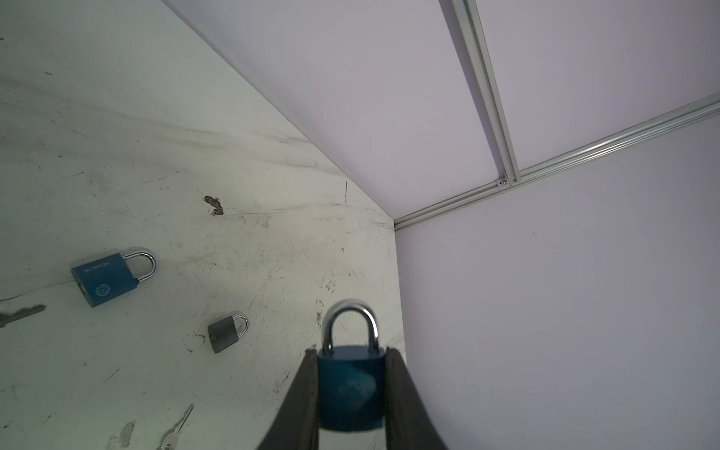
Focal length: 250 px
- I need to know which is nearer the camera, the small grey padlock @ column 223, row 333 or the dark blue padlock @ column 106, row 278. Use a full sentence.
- Between the dark blue padlock @ column 106, row 278 and the small grey padlock @ column 223, row 333, the nearer to the camera turns out to be the dark blue padlock.
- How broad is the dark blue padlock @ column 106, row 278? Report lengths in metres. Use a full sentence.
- A grasp on the dark blue padlock @ column 106, row 278 requires a jaw opening of about 0.037 metres.
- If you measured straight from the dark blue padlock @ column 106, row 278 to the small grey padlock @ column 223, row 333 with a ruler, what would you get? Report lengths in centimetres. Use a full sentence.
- Going straight from the dark blue padlock @ column 106, row 278 to the small grey padlock @ column 223, row 333 covers 13.0 centimetres.
